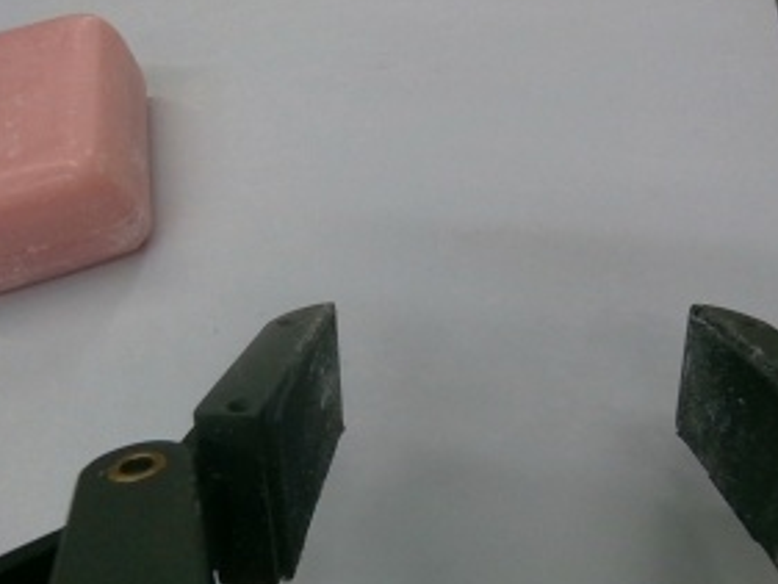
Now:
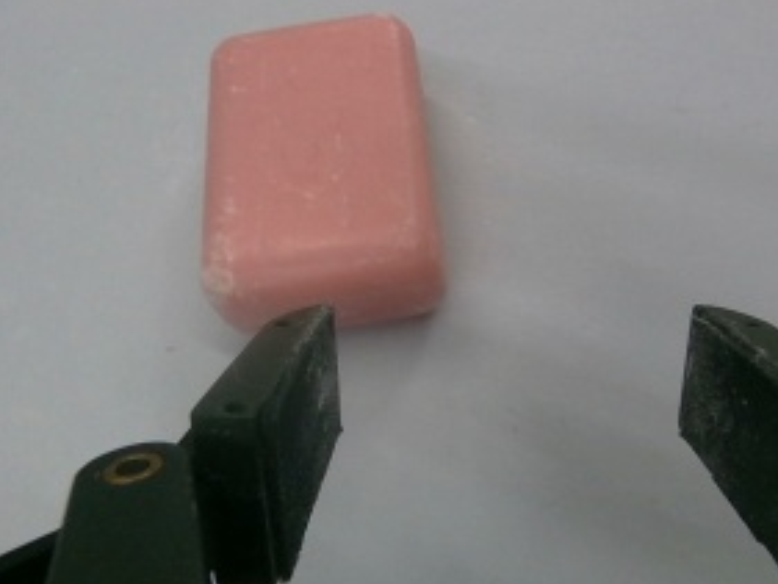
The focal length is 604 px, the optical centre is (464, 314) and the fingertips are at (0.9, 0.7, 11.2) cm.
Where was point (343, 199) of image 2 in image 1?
[14, 138]
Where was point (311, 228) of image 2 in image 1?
out of view
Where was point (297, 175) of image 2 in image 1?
out of view
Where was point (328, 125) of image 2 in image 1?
[11, 90]
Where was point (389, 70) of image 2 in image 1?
[79, 46]
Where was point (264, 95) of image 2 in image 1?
out of view
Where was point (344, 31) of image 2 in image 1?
[43, 27]
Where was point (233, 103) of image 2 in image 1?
out of view
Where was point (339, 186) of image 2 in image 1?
[12, 130]
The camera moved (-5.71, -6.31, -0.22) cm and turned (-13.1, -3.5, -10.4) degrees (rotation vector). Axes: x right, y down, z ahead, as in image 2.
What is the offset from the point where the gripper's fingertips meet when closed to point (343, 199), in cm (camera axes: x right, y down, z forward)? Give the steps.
In image 1: (14, 138)
Lens distortion: small
Corrected for the turn = (14, 138) rotated by (13.1, 3.5, 10.4) degrees = (76, -98)
Disparity in y = -98 − 199 = -297 px
Pixels from centre = -98 − 314 = -412 px
Depth = (focal length × move down − pixels from centre × move ahead) / disparity = (604 × (-6.31) − (-412) × (-0.22)) / (-297) = (-3811.24 − 90.64) / (-297) = -3901.88 / (-297) = 13.1 cm
Right of the camera = (x − centre x) × depth / focal length = (343 − 464) × 13.1 / 604 = -2.6 cm
Down from the camera = (y − centre y) × depth / focal length = (199 − 314) × 13.1 / 604 = -2.5 cm
From the fingertips = (right, down, depth) − fingertips = (-2.6, -2.5, 13.1) − (0.9, 0.7, 11.2) = (-3.5, -3.2, 1.9) cm
Between the fingers? no
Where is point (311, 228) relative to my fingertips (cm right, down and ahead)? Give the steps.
In image 1: out of view, so can't triangulate
Depth ≈ 12.8 cm
Right of the camera = (x − centre x) × depth / focal length = (311 − 464) × 12.8 / 604 = -3.2 cm
Down from the camera = (y − centre y) × depth / focal length = (228 − 314) × 12.8 / 604 = -1.8 cm
From the fingertips = (right, down, depth) − fingertips = (-3.2, -1.8, 12.8) − (0.9, 0.7, 11.2) = (-4.1, -2.5, 1.6) cm
Between the fingers? no
